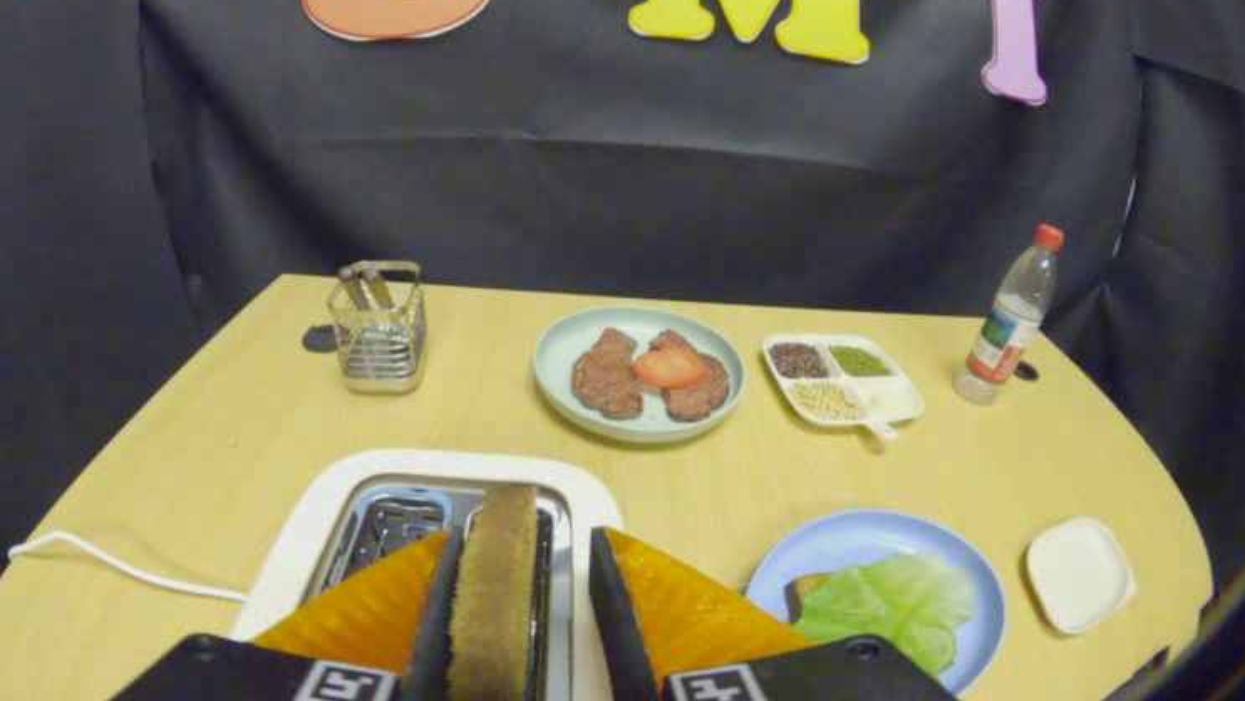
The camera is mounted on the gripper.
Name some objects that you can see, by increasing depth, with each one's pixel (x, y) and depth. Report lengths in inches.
- green lettuce leaf: [914, 602]; 9.0 in
- blue plate: [830, 544]; 11.8 in
- metal wire basket: [376, 309]; 16.9 in
- white divided tray: [882, 403]; 17.9 in
- brown meat patty: [692, 403]; 18.0 in
- brown meat patty: [604, 379]; 19.2 in
- tomato slice: [669, 368]; 19.5 in

